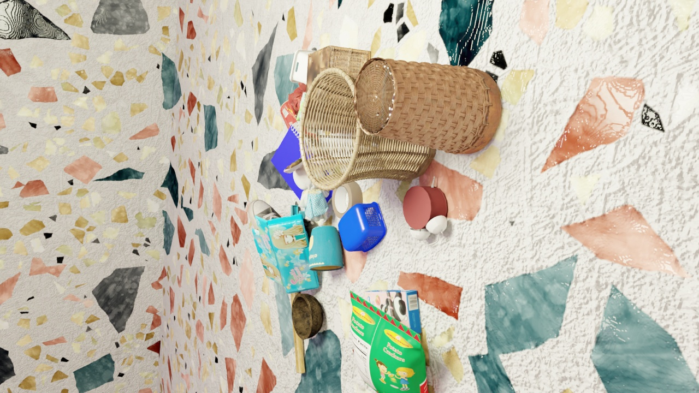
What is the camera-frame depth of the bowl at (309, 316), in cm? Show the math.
Edge pixels: (306, 293), (306, 338)
Physical size across the view ≈ 12.2 cm
Apparent size = 338 − 293 = 45 px
Focal length ≈ 500 px
Depth = focal length × physical size / apparent size = 500 × 12.2 / 45 = 135.6 cm
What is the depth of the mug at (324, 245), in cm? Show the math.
Edge pixels: (326, 225), (326, 270)
Physical size across the view ≈ 11.4 cm
Apparent size = 270 − 225 = 45 px
Depth = focal length × physical size / apparent size = 500 × 11.4 / 45 = 126.7 cm
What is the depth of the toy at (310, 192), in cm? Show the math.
Edge pixels: (296, 160), (325, 221)
Physical size across the view ≈ 16.9 cm
Apparent size = √((325 − 296)² + (221 − 160)²) = 68 px
Depth = focal length × physical size / apparent size = 500 × 16.9 / 68 = 124.3 cm
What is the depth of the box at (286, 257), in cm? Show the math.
Edge pixels: (275, 217), (295, 292)
Physical size across the view ≈ 20.3 cm
Apparent size = √((295 − 275)² + (292 − 217)²) = 78 px
Depth = focal length × physical size / apparent size = 500 × 20.3 / 78 = 130.1 cm
